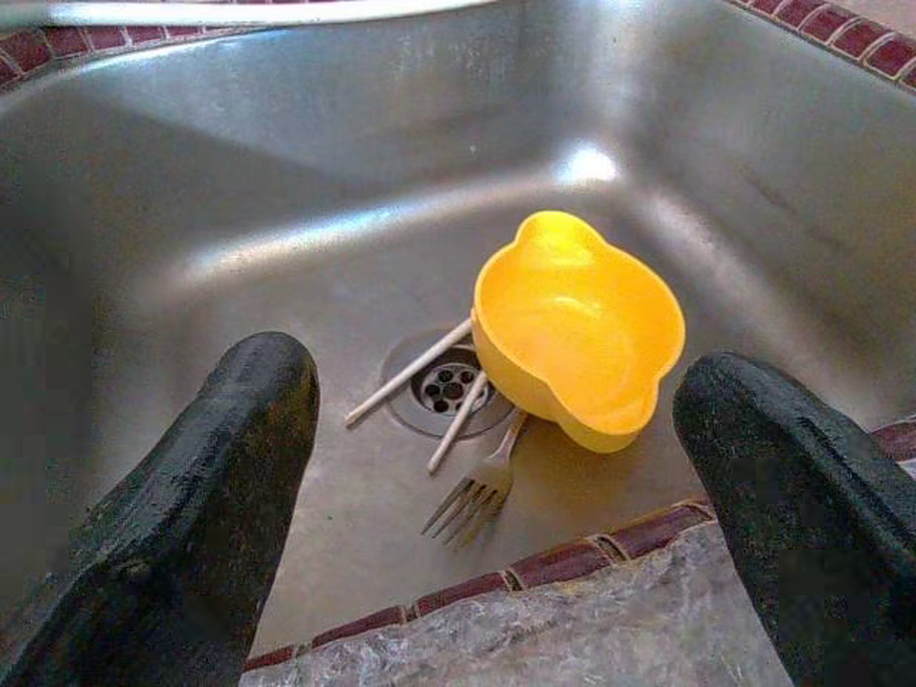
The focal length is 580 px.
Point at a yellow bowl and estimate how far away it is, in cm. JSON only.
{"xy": [577, 325], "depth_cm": 29.9}
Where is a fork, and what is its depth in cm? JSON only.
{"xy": [475, 501], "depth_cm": 28.6}
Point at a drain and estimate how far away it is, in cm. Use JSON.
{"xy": [434, 394], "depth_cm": 32.7}
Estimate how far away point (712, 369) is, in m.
0.095
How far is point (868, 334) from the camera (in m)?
0.280
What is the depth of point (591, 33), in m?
0.346
